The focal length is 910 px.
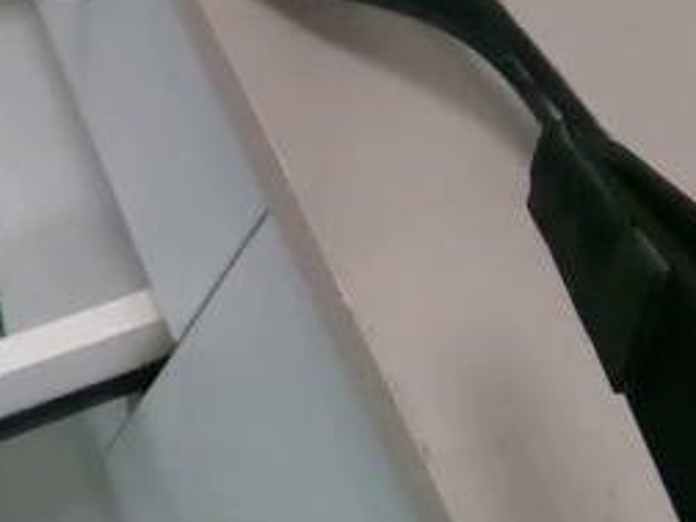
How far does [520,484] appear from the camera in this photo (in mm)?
195

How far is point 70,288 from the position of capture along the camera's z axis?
56.5cm

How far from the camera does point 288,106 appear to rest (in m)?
0.213

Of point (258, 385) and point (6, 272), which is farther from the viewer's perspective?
point (6, 272)

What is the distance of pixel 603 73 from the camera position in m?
0.222

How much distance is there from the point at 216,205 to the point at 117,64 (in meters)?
0.099

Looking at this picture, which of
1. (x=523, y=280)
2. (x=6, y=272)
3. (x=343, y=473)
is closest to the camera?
(x=523, y=280)

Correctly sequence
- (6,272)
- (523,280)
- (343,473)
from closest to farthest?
1. (523,280)
2. (343,473)
3. (6,272)

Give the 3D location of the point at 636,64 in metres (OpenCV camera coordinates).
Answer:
(0.064, -0.045, 0.225)

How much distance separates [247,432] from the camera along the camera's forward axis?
1.332 feet

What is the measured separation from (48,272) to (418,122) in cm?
41.0

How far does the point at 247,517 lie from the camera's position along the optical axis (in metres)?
0.458

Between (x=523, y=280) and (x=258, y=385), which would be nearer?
(x=523, y=280)

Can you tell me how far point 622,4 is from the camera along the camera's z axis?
0.230 m

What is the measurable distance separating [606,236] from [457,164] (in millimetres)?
102

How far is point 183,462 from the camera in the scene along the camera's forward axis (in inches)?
21.59

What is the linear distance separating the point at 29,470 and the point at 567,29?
761mm

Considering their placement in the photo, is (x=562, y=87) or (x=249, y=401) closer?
(x=562, y=87)

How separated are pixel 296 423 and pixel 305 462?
0.66 inches

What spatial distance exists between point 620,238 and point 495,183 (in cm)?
10.3

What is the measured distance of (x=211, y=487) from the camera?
51.0 cm

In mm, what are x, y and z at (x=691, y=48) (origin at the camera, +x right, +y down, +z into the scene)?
(77, -50, 230)

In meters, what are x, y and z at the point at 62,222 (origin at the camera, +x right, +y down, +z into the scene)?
(-0.186, -0.023, 0.574)
